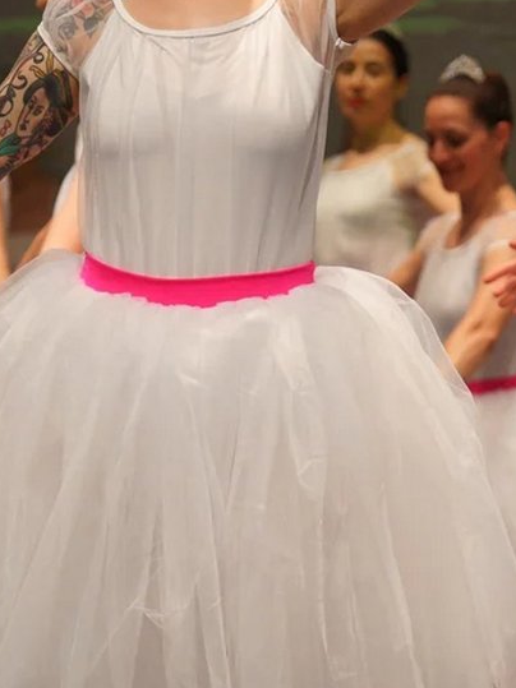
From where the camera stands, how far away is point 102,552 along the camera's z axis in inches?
195

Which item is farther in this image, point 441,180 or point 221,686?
point 441,180

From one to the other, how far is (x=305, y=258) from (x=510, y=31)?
7006 mm

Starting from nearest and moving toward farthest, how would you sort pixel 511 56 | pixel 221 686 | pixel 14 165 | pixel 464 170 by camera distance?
pixel 221 686
pixel 14 165
pixel 464 170
pixel 511 56

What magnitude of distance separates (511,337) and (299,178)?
14.1ft

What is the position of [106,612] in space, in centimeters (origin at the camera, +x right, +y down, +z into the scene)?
(-16, 28, 491)

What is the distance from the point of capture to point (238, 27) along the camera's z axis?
17.1 ft

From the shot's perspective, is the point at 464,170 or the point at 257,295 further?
the point at 464,170

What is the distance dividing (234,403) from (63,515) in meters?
0.21

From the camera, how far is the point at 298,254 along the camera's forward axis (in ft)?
17.3

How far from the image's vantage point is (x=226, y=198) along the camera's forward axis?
5.15 meters

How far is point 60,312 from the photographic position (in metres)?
5.27

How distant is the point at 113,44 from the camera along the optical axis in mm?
5330

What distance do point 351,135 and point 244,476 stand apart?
677cm

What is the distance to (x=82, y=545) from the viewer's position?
499cm

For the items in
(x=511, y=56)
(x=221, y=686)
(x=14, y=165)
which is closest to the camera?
(x=221, y=686)

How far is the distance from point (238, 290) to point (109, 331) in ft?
0.48

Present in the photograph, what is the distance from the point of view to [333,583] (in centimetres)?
488

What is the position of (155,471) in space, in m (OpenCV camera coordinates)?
(-0.11, 0.13, 4.96)

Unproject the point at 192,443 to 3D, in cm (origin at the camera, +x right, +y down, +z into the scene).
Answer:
(-7, 10, 495)

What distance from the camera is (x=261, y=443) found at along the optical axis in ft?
16.1

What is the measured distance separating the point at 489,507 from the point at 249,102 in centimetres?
51

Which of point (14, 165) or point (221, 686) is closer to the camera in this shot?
point (221, 686)
